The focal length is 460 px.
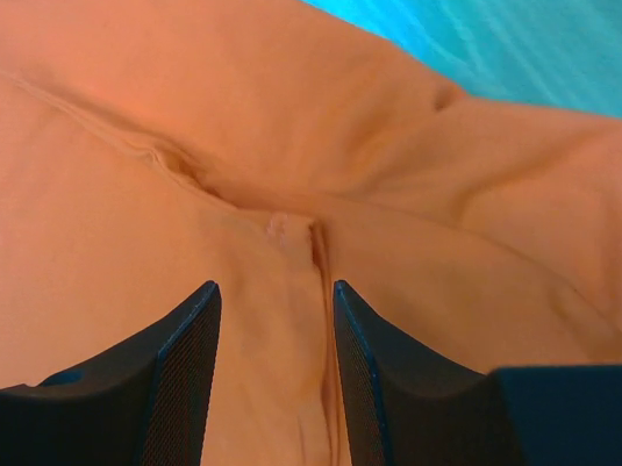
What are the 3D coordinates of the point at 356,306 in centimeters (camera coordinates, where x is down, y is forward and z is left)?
(1.9, 11.8, -1.2)

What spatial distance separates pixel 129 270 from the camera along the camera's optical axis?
9.14 inches

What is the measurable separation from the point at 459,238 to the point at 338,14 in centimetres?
10.4

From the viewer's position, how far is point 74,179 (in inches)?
9.18

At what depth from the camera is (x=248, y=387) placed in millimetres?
223

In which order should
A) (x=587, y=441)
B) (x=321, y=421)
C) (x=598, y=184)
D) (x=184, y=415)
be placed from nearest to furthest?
(x=587, y=441), (x=184, y=415), (x=598, y=184), (x=321, y=421)

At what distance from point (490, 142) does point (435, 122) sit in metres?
0.020

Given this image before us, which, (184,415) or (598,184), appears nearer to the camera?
(184,415)

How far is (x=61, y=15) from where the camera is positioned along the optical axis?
0.220m

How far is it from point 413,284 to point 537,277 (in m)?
0.047

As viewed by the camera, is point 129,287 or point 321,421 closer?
point 321,421

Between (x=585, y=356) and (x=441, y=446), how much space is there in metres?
0.150

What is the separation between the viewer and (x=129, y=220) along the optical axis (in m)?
0.228

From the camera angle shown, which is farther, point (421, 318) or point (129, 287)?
point (129, 287)

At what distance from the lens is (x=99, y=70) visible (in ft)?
0.717

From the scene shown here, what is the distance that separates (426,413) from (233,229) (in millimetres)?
172

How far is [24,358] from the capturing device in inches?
10.35

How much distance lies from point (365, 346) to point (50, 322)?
9.02 inches

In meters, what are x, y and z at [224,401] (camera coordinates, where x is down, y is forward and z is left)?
(0.085, 0.229, 0.043)

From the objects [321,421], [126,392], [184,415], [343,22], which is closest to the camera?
[126,392]

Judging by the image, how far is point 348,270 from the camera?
199 millimetres

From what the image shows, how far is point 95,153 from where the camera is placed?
0.745ft

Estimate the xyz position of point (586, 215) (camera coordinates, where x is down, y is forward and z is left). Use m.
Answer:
(-0.006, 0.161, -0.096)
